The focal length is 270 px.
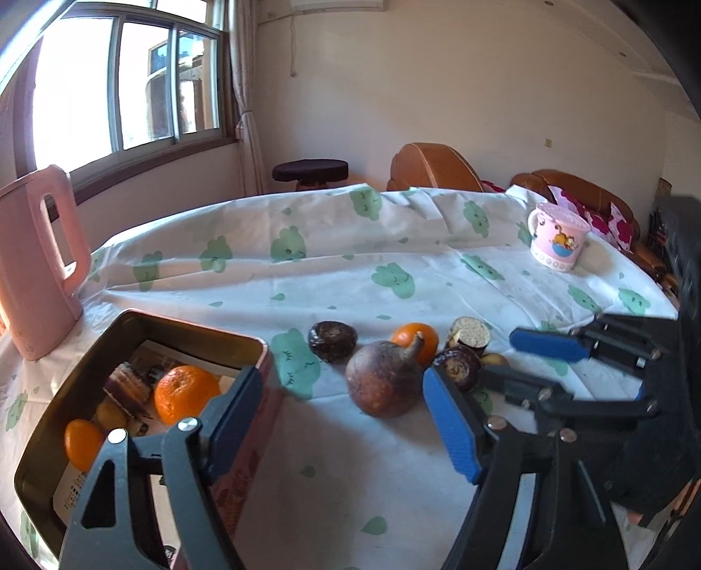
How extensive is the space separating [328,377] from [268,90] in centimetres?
257.9

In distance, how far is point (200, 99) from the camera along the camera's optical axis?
1355 mm

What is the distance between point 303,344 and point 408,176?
1.54m

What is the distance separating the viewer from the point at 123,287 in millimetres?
259

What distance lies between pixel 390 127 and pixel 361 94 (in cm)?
39.1

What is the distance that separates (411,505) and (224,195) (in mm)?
2135

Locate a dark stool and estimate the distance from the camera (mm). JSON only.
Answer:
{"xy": [310, 169], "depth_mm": 1783}

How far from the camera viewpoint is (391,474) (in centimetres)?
12.8

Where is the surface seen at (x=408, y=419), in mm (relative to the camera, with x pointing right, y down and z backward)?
(42, 77, -157)

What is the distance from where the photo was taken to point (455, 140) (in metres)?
1.92

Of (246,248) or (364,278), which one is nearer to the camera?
(364,278)

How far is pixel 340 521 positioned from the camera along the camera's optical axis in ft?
0.35

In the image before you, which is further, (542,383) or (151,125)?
(151,125)

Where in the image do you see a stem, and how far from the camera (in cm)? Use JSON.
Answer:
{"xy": [416, 346], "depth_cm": 14.6}

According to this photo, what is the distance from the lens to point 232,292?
10.31 inches

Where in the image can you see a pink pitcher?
[37,263]

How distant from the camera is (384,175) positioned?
2.21 meters

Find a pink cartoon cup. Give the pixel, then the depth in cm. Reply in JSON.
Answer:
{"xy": [557, 243], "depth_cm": 29.7}

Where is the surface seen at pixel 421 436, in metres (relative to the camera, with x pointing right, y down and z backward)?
(0.049, 0.085, -0.147)

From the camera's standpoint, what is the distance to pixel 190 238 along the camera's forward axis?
0.30 m

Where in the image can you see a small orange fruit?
(82,442)

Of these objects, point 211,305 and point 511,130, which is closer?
point 211,305

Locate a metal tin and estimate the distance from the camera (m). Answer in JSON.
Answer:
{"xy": [143, 322], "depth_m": 0.179}
